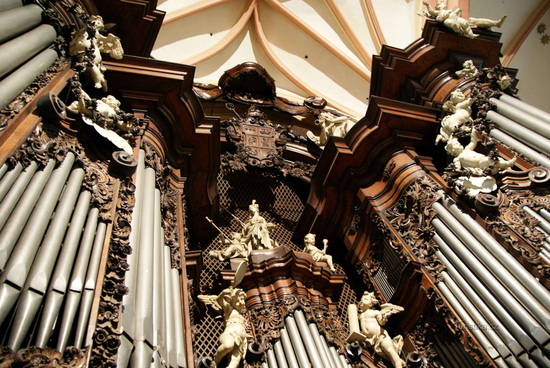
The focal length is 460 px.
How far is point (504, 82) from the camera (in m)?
7.012
